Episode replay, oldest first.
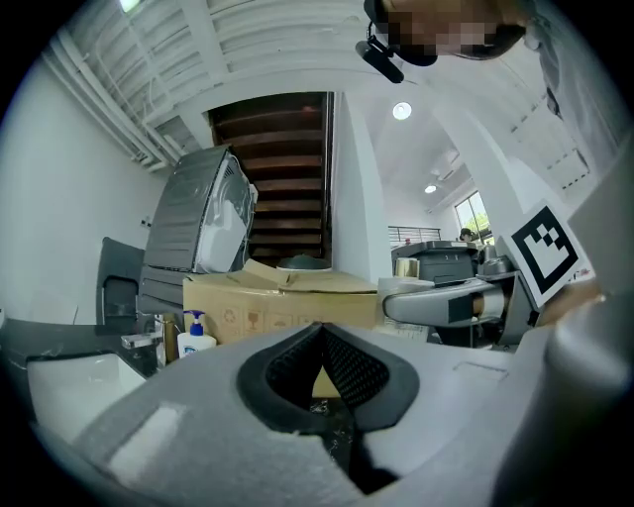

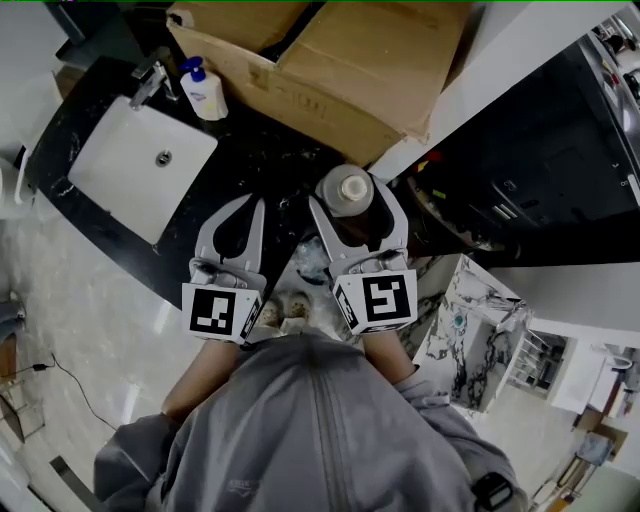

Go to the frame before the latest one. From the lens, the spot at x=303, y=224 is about 2.05 m away.
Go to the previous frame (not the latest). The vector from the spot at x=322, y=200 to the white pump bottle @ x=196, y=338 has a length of 1.74 m.
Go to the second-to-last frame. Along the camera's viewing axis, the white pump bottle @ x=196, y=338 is 0.24 m out.
